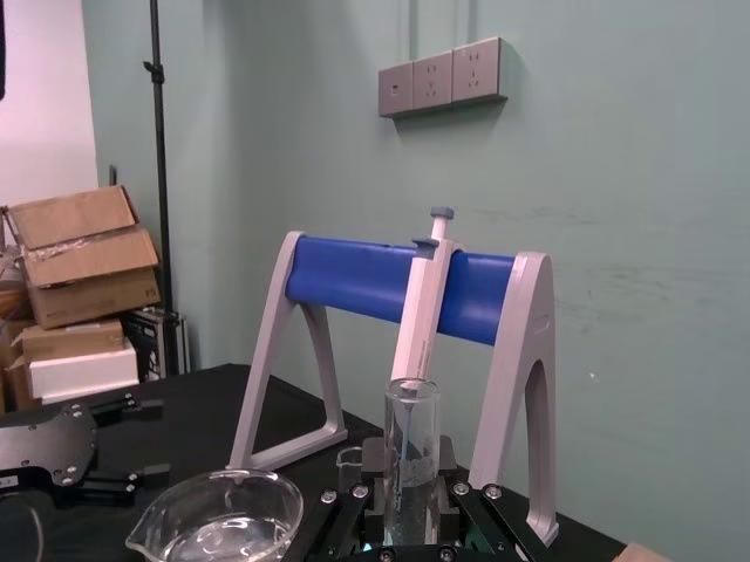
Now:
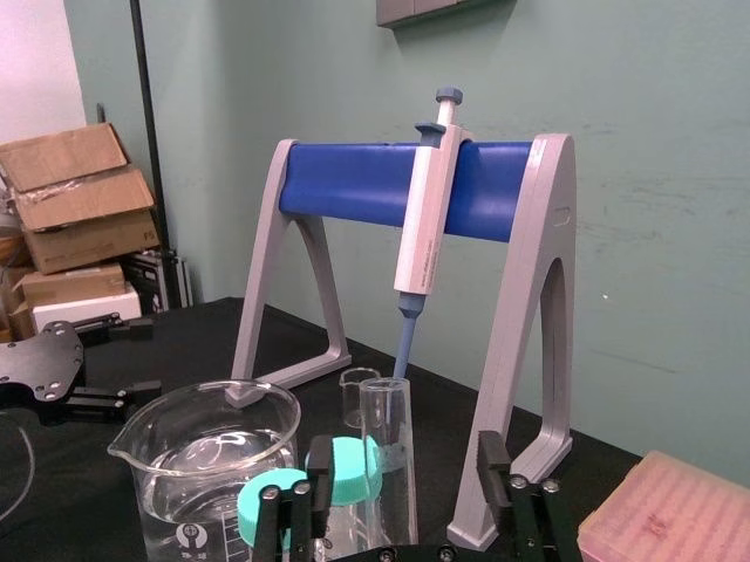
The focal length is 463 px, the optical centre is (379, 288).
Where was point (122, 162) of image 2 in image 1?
[130, 222]
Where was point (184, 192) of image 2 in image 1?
[188, 253]
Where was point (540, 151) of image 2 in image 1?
[522, 267]
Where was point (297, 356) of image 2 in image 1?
[294, 429]
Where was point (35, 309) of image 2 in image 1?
[32, 364]
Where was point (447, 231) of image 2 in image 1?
[439, 330]
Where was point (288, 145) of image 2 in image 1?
[296, 237]
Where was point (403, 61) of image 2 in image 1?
[402, 148]
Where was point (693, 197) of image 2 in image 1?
[668, 286]
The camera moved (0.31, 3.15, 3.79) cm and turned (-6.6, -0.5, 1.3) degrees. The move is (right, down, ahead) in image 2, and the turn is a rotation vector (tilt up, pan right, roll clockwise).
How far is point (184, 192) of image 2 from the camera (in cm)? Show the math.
Match in image 1: (188, 253)
Lens distortion: small
Without the rotation = (188, 253) rotated by (6.6, 0.5, -1.3) degrees = (189, 203)
Shift in y = 203 − 192 = 11 px
Pixels from centre = 203 − 288 = -85 px
Depth = (focal length × move down − pixels from centre × move ahead) / shift = (463 × 3.15 − (-85) × 3.79) / 11 = (1458.45 − (-322.15)) / 11 = 1780.6 / 11 = 161.9 cm
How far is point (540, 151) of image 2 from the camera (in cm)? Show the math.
Match in image 1: (522, 267)
Lens distortion: small
Without the rotation = (522, 267) rotated by (6.6, 0.5, -1.3) degrees = (527, 210)
Shift in y = 210 − 151 = 59 px
Pixels from centre = 210 − 288 = -78 px
Depth = (focal length × move down − pixels from centre × move ahead) / shift = (463 × 3.15 − (-78) × 3.79) / 59 = (1458.45 − (-295.62)) / 59 = 1754.07 / 59 = 29.7 cm
